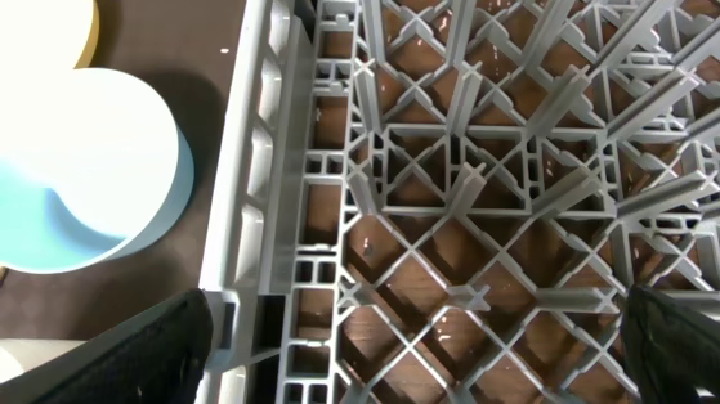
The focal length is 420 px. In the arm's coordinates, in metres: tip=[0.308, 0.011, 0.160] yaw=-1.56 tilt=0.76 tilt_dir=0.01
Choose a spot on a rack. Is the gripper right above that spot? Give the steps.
Rack: pixel (517, 134)
Where the gripper would land: (407, 318)
Offset right in the image ≈ 0.070 m
Offset up in the image ≈ 0.114 m
Image right, in the arm's axes = (cos(yaw), sin(yaw)) = (cos(-1.56), sin(-1.56)) = (0.011, -1.000)
Image up, in the arm's axes = (-sin(yaw), cos(yaw)) = (1.000, 0.011)
Move = offset right × image right + offset up × image up = 0.070 × (0.011, -1.000) + 0.114 × (1.000, 0.011) = (0.115, -0.069) m
Target = tip + move = (0.308, 0.011) + (0.115, -0.069) = (0.423, -0.058) m
Length of the move = √(0.115² + (-0.069)²) = 0.134 m
Lined up (within 0.02 m)? 0.134 ≥ 0.02, so no
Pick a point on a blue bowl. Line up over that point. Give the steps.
Blue bowl: pixel (77, 185)
Where the gripper would land: (407, 318)
Offset right in the image ≈ -0.218 m
Offset up in the image ≈ 0.079 m
Image right, in the arm's axes = (cos(yaw), sin(yaw)) = (cos(-1.56), sin(-1.56)) = (0.011, -1.000)
Image up, in the arm's axes = (-sin(yaw), cos(yaw)) = (1.000, 0.011)
Move = offset right × image right + offset up × image up = -0.218 × (0.011, -1.000) + 0.079 × (1.000, 0.011) = (0.077, 0.219) m
Target = tip + move = (0.308, 0.011) + (0.077, 0.219) = (0.385, 0.230) m
Length of the move = √(0.077² + 0.219²) = 0.232 m
Lined up to begin with (within 0.02 m)? 0.232 ≥ 0.02, so no
